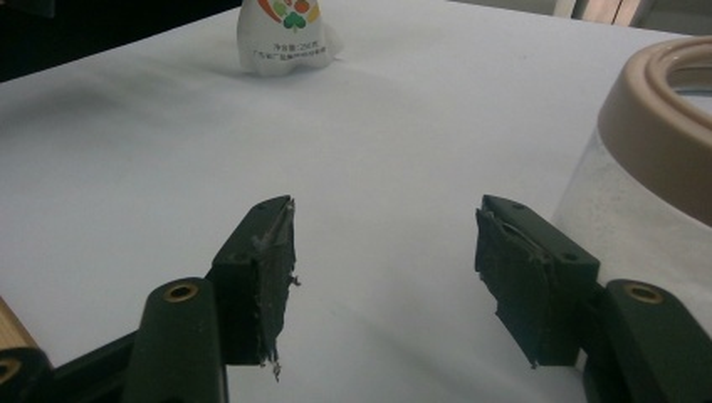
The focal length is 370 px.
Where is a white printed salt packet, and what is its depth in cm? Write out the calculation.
Position in the image: (287, 39)
Edge pixels: (237, 37), (336, 37)
Size in the image = 336 - 237 = 99 px
Physical size ~ 8.1 cm
Distance from the camera = focal length * physical size / size in the image = 370 * 8.1 / 99 = 30.3 cm
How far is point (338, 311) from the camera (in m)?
0.15
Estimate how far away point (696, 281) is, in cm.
8.5
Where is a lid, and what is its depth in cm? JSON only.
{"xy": [654, 128], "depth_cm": 8.2}
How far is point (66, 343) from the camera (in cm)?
14.3
